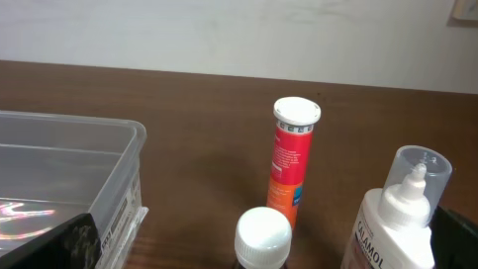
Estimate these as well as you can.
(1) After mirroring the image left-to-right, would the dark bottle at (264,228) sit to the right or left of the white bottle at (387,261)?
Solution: right
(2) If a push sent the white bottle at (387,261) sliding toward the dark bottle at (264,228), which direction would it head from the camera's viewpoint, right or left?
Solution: left
